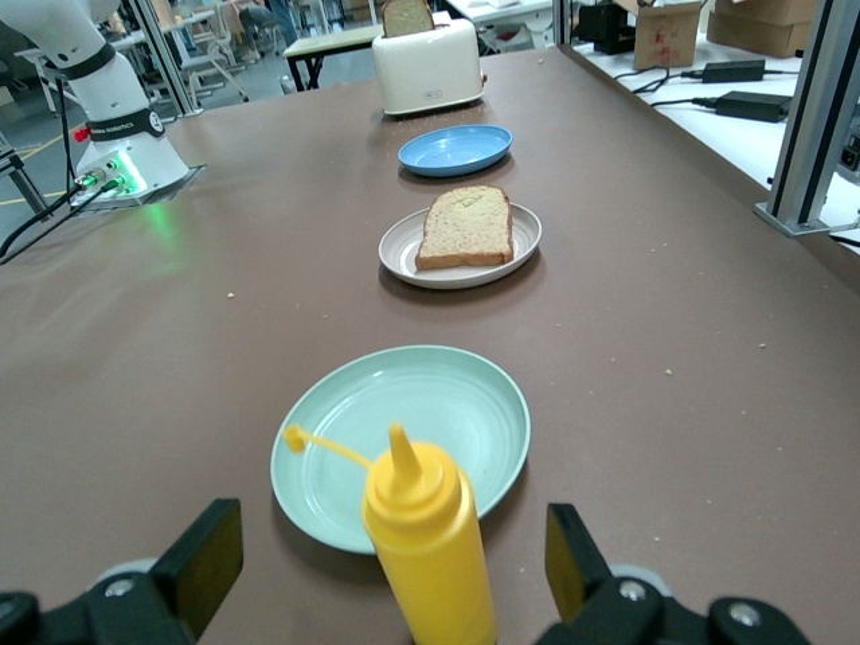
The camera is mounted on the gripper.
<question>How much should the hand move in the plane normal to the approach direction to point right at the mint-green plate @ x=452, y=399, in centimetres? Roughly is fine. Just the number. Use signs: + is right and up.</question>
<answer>(3, -4)</answer>
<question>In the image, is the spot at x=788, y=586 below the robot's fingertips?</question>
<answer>yes</answer>
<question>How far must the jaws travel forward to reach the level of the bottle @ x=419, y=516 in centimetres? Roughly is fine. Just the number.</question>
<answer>3</answer>
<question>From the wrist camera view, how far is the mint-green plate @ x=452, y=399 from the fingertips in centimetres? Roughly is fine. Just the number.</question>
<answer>28</answer>
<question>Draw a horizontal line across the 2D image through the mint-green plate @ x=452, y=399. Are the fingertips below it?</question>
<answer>yes</answer>
